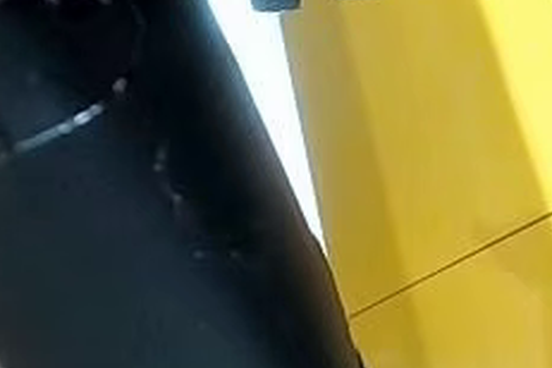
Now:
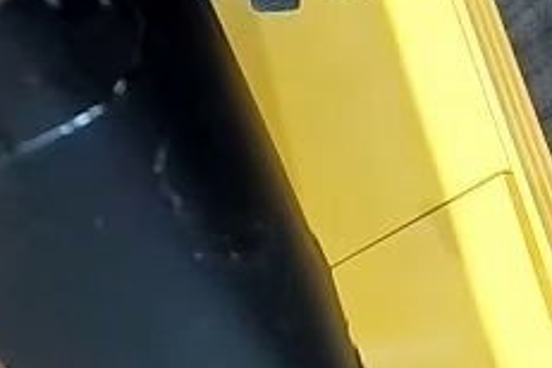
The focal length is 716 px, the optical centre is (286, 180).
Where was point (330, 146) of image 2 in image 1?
[421, 157]
